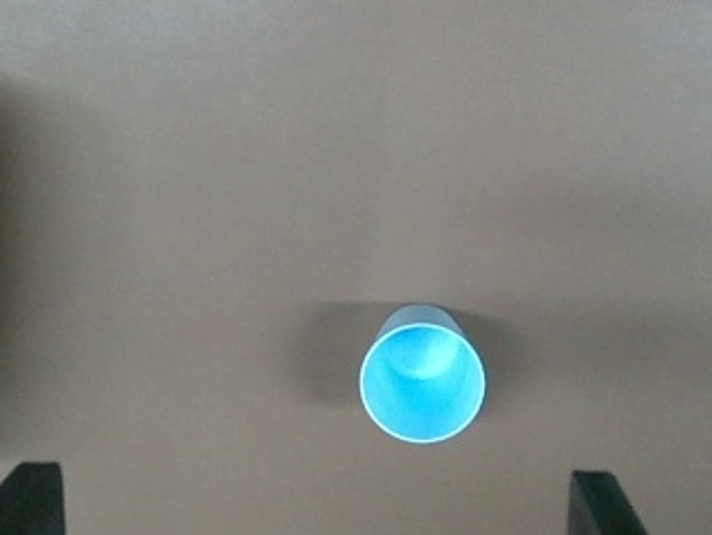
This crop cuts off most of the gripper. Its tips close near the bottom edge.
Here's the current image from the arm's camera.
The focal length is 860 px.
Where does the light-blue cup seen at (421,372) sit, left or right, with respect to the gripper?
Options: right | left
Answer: right
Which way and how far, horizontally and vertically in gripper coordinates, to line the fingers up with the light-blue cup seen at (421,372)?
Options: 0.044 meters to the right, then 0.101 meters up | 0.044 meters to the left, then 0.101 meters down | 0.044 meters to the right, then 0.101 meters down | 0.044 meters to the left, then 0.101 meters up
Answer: 0.044 meters to the right, then 0.101 meters down
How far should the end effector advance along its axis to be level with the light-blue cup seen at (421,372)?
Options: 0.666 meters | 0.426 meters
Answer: 0.426 meters
